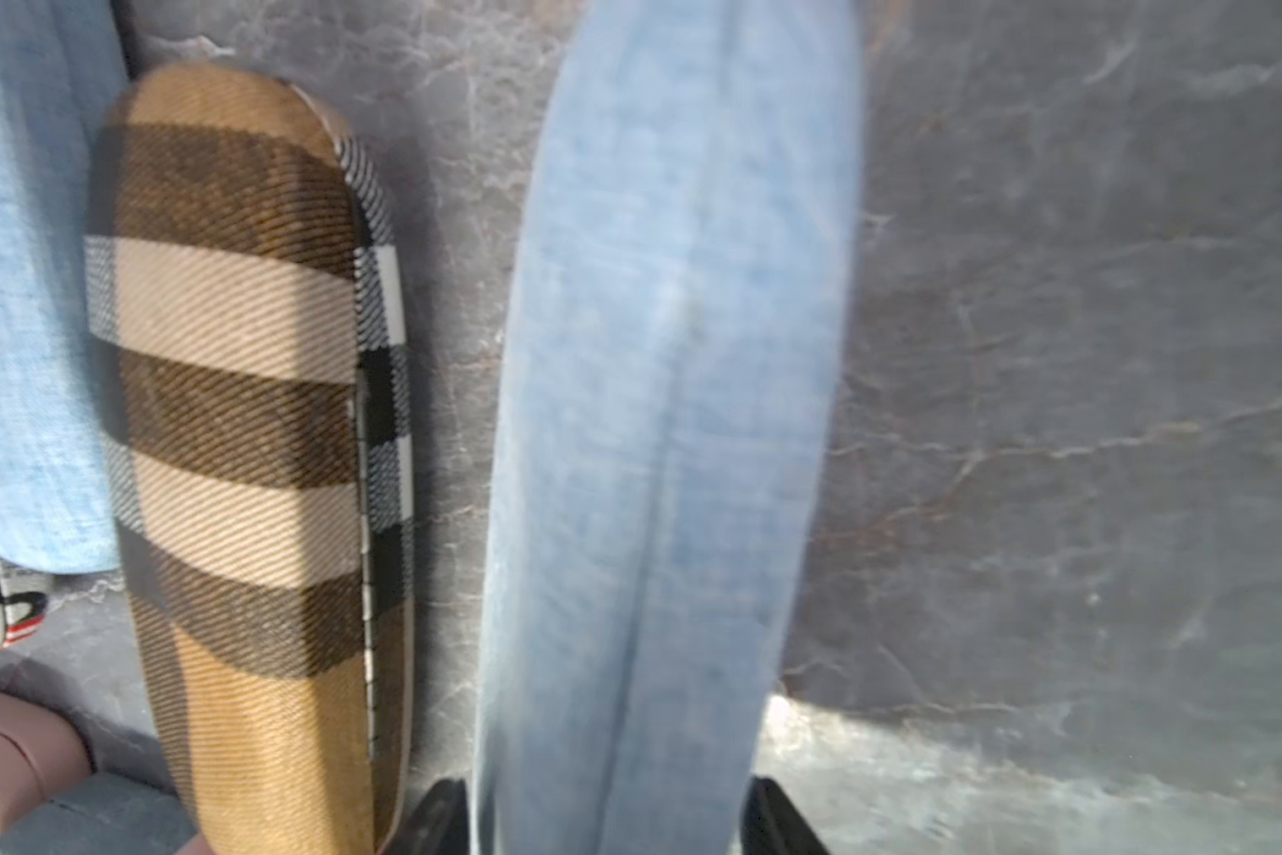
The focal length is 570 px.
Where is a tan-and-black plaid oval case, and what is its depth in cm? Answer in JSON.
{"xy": [248, 439], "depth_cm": 8.9}
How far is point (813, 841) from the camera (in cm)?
7.8
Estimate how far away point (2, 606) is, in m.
0.147
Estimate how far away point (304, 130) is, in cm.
8.5
